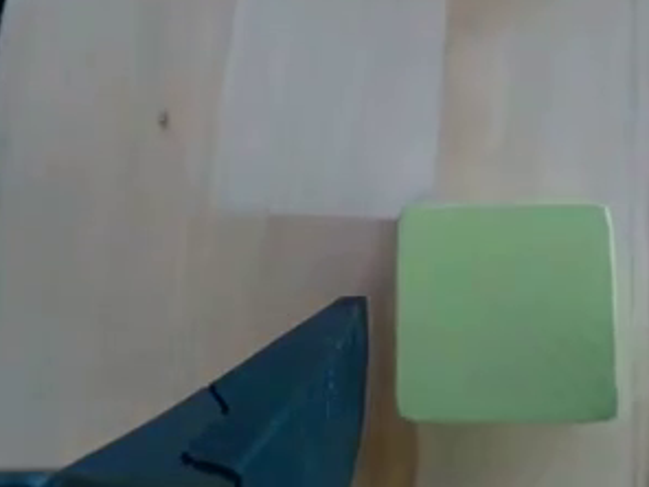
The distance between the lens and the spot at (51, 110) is 0.157 m.
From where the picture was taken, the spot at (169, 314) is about 0.143 m away.
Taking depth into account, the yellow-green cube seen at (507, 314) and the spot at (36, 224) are 0.100 m apart.
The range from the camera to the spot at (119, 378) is 0.143 m.
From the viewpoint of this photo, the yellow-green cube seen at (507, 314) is 0.097 m away.
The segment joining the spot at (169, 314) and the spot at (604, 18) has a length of 0.101 m.
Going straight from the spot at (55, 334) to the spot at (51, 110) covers 0.046 m.
